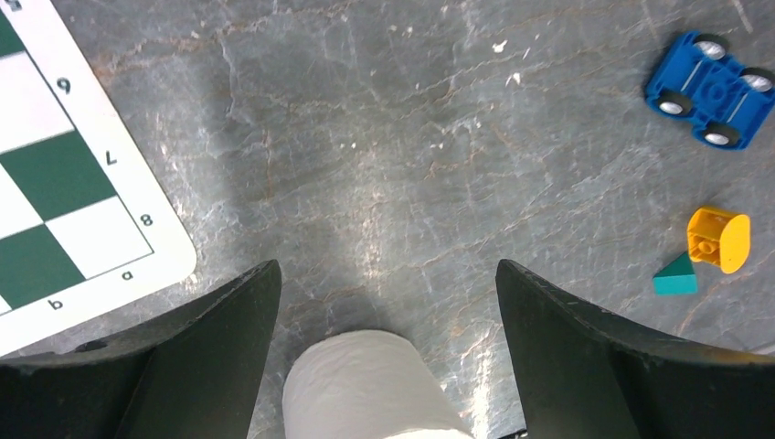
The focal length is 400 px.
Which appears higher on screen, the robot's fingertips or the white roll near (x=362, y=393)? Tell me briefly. In the picture, the robot's fingertips appear higher than the white roll near (x=362, y=393).
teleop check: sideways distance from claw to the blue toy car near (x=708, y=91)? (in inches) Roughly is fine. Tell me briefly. Should be 10 inches right.
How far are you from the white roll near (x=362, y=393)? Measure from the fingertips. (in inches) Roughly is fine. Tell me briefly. The white roll near (x=362, y=393) is 5 inches away.
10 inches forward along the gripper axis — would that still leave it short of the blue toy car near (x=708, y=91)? no
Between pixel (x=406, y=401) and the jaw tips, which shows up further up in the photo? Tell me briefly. In the photo, the jaw tips appear further up.
